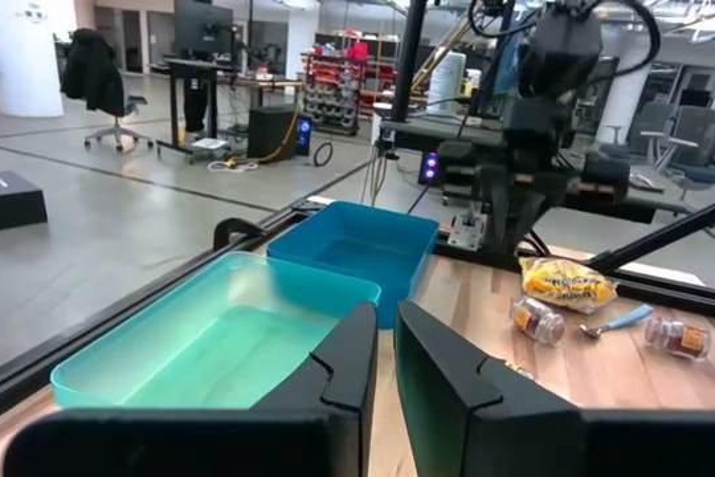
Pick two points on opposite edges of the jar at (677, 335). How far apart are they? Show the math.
True span ≈ 3.9 cm
Opposite edges: (672, 353), (682, 322)
Span in the image = √((682 - 672)² + (353 - 322)²) = 33 px
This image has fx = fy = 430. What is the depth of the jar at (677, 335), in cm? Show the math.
Depth = focal length × true span / span in the image = 430 × 3.9 / 33 = 50.8 cm
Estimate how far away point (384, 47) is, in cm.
490.5
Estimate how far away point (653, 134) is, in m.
4.136
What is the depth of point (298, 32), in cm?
482.9
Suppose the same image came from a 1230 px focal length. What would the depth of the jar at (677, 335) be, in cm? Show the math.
Depth = focal length × true span / span in the image = 1230 × 3.9 / 33 = 145.4 cm
